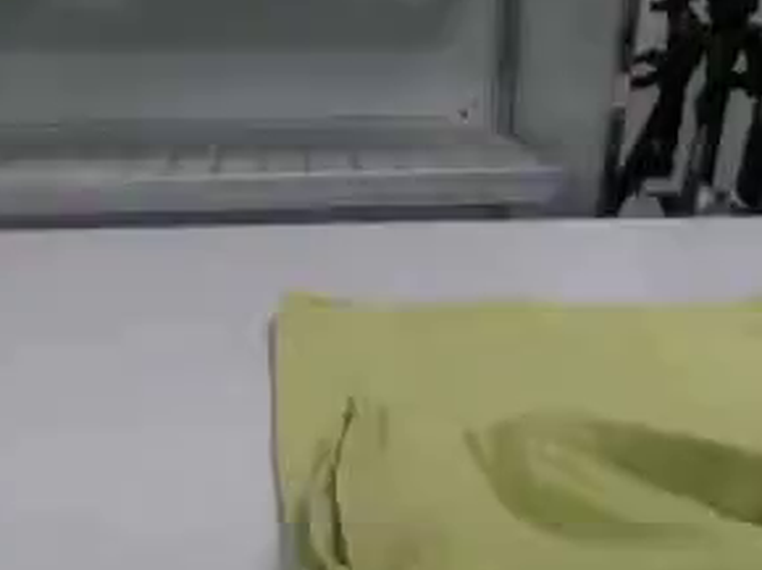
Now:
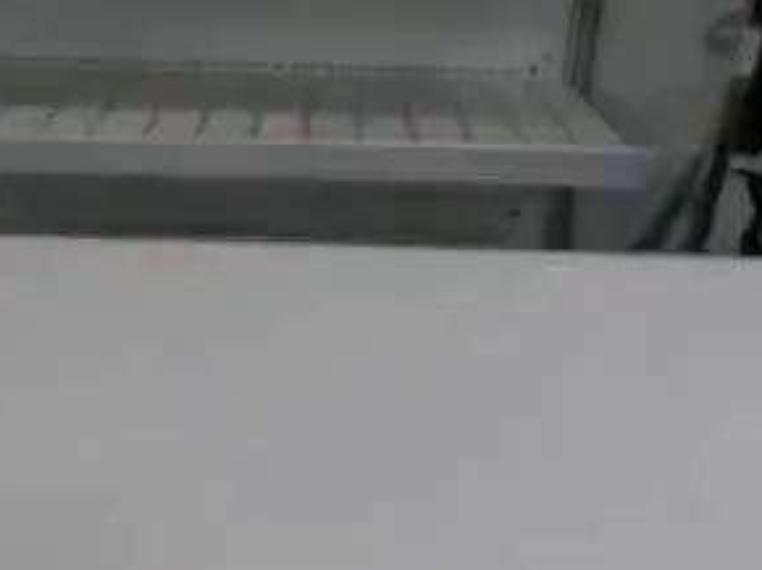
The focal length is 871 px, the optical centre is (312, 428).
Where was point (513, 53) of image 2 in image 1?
[445, 101]
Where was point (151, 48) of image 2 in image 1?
[124, 112]
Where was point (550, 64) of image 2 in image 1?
[477, 108]
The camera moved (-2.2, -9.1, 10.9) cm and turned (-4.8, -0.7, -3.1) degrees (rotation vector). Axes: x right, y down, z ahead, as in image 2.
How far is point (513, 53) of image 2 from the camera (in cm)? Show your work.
In image 1: (445, 101)
Lens distortion: small
With the camera's turn undone = (445, 101) rotated by (4.8, 0.7, 3.1) degrees = (481, 22)
Disparity in x = 481 - 513 = -32 px
Pixels from centre = 481 - 312 = 169 px
Depth = (focal length * move right - pixels from centre * move ahead) / disparity = (871 * (-2.2) - 169 * 10.9) / (-32) = (-1916.2 - 1842.1) / (-32) = -3758.3 / (-32) = 117.4 cm
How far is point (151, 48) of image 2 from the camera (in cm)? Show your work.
In image 1: (124, 112)
Lens distortion: small
With the camera's turn undone = (124, 112) rotated by (4.8, 0.7, 3.1) degrees = (149, 18)
Disparity in y = 18 - 48 = -30 px
Pixels from centre = 18 - 428 = -410 px
Depth = (focal length * move down - pixels from centre * move ahead) / disparity = (871 * (-9.1) - (-410) * 10.9) / (-30) = (-7926.1 - (-4469)) / (-30) = -3457.1 / (-30) = 115.2 cm
